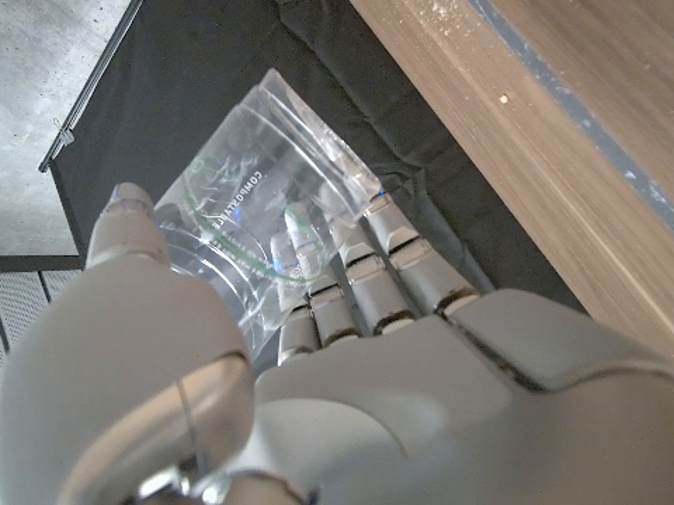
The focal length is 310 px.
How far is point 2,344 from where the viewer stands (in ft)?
3.30

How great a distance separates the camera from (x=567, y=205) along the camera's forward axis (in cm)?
31.4

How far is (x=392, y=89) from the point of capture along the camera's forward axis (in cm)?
53.8

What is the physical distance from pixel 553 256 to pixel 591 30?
30.8cm

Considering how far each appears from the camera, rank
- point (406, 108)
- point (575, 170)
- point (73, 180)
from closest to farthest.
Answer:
1. point (575, 170)
2. point (406, 108)
3. point (73, 180)

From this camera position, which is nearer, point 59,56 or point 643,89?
point 643,89

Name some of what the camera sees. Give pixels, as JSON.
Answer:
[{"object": "clear cup", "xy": [247, 211]}]

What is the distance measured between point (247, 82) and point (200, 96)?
13.3 cm

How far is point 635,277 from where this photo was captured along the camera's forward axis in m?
0.29

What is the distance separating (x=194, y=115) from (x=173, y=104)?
0.264 ft

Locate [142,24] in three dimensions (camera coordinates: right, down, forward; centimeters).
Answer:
(-50.4, -54.4, 75.3)

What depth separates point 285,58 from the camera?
1.983 ft

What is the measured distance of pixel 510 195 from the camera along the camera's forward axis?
43.9 centimetres

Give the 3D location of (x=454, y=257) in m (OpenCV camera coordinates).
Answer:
(0.168, 0.008, 0.496)

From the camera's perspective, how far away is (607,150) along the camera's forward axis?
0.728ft

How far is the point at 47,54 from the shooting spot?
0.76m

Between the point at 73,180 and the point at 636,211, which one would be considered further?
the point at 73,180

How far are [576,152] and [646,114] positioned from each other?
7.4 centimetres
